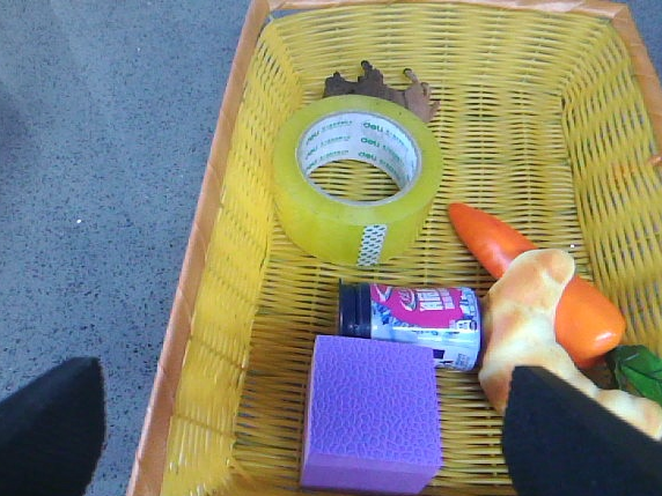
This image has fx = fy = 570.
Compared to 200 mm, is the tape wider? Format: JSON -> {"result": false}
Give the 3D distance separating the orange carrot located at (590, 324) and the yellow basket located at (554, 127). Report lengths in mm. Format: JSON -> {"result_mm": 189}
